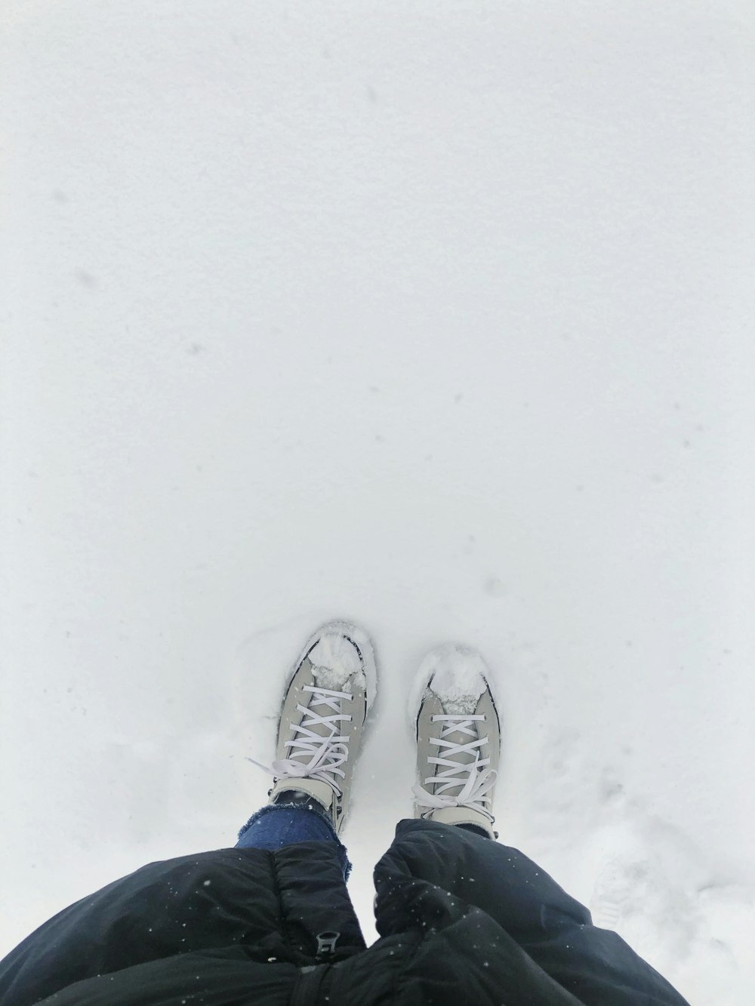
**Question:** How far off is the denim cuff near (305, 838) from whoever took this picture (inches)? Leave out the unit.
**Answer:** 30.6

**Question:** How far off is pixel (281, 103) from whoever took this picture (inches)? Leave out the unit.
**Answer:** 34.1

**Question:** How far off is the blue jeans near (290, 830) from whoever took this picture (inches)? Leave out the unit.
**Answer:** 30.9

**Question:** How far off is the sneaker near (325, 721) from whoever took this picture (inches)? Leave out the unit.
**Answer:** 35.3

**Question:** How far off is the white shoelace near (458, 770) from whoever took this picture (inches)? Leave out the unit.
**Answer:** 34.7

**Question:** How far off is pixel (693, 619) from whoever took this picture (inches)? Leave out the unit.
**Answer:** 34.8

